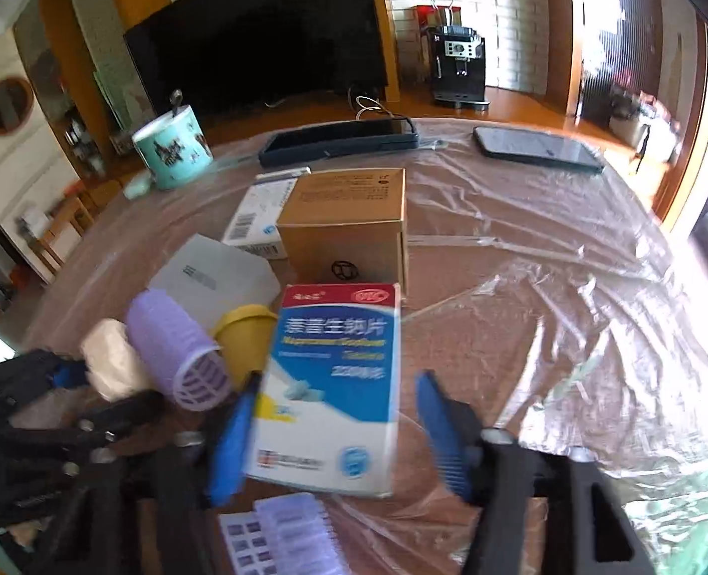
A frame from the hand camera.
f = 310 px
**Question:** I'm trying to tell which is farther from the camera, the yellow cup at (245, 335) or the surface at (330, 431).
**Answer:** The yellow cup at (245, 335).

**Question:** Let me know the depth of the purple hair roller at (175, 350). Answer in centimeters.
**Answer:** About 11.6 cm.

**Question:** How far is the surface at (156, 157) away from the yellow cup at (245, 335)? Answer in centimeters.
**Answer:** About 28.7 cm.

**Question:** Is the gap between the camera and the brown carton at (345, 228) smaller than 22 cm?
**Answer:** Yep.

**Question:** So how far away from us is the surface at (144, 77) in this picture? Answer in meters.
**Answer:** About 1.001 m.

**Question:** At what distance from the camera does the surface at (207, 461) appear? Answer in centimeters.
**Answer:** About 6.4 cm.

